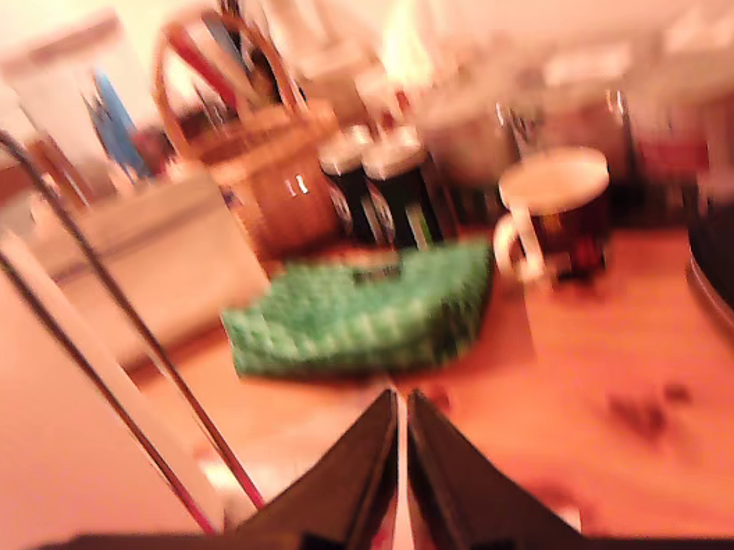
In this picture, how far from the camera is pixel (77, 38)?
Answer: 893mm.
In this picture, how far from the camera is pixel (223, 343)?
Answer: 603mm.
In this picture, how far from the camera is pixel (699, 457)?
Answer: 331mm.
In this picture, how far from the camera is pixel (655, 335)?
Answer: 418mm.
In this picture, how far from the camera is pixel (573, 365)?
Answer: 421mm.
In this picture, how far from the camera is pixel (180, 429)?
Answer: 510mm.
